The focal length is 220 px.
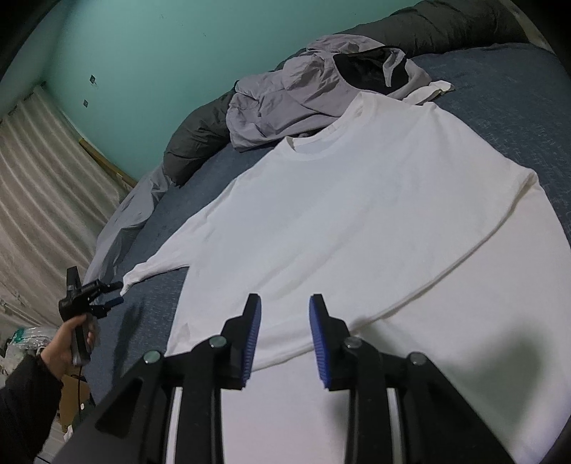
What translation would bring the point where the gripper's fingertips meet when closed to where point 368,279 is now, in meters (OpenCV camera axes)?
(0.066, -0.009, 0.036)

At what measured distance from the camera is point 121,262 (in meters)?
0.874

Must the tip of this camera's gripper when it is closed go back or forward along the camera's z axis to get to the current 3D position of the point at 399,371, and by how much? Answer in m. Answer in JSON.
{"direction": "back", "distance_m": 0.066}

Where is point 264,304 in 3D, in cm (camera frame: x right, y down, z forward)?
(-2.1, 5.9, 21.5)

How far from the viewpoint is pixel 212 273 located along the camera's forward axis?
0.309 m

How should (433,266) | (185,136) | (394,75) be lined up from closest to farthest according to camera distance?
(433,266), (394,75), (185,136)

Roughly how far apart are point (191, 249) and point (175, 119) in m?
1.154

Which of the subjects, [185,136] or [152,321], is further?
[185,136]

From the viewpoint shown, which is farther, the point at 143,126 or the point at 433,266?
the point at 143,126

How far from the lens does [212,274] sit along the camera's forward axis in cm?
30.8

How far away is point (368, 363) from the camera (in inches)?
2.52

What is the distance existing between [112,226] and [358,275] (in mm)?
1564

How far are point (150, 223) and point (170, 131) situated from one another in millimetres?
705

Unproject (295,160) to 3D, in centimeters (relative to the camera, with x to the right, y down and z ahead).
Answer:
(1.9, -14.9, 36.5)

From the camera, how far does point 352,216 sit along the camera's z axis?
0.701ft

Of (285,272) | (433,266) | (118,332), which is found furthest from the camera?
(118,332)

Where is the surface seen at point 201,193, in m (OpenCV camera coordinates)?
(-0.261, -0.162, 0.638)

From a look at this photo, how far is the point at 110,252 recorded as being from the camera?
2.729 feet

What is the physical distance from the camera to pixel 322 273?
195 mm

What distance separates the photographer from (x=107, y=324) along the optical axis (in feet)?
1.766

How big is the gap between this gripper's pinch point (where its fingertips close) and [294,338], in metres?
0.060

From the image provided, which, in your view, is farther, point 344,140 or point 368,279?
point 344,140

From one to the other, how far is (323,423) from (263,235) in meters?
0.228

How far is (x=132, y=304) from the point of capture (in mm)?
470

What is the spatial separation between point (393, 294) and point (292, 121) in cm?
45.4

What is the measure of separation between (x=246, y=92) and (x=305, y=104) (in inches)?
15.00

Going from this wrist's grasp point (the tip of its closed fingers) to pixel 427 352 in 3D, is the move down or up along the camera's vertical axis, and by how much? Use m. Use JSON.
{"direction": "down", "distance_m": 0.032}
